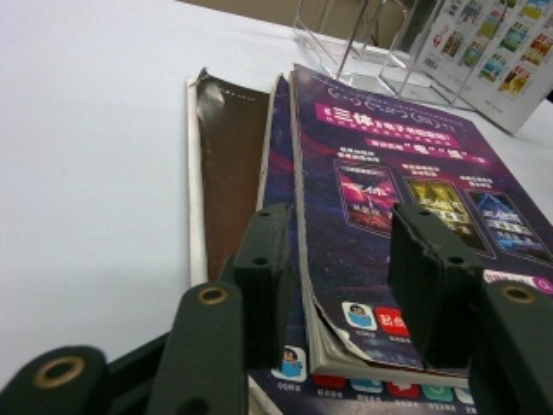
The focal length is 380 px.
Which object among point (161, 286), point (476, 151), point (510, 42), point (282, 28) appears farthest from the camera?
point (282, 28)

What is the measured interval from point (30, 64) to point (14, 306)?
18.6 centimetres

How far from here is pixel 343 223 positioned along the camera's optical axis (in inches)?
7.39

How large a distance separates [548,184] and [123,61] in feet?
1.299

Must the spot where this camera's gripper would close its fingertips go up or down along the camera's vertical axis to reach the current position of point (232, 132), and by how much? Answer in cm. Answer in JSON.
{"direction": "up", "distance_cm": 5.7}

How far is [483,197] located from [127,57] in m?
0.284

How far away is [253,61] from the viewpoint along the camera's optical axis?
0.371 metres

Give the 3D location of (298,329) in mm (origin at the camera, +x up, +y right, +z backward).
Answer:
(-47, 9, -143)

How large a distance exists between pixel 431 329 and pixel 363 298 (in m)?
0.079

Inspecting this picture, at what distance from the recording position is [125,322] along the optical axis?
0.468ft

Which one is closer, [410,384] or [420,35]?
[410,384]

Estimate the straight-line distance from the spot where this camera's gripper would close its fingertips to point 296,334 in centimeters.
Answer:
5.1

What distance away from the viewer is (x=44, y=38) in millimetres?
287

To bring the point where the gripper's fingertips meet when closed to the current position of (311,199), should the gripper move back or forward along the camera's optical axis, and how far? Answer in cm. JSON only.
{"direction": "forward", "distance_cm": 8.3}

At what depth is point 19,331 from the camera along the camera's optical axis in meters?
0.132

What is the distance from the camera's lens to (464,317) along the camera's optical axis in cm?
7.2

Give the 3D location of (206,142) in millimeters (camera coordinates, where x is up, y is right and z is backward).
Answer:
(39, -42, -232)

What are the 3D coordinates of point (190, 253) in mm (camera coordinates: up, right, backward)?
(-20, -37, -170)

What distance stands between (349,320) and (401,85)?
0.365 metres

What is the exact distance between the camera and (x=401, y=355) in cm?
13.1

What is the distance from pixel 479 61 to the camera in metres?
0.429

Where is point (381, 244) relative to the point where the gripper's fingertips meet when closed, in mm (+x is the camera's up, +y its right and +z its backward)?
(-11, 32, -71)

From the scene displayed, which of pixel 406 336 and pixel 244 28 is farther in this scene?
pixel 244 28

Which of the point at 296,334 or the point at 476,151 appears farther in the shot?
the point at 476,151

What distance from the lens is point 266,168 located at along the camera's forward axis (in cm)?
21.4

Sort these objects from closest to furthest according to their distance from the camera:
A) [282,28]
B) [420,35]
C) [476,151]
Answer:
1. [476,151]
2. [420,35]
3. [282,28]
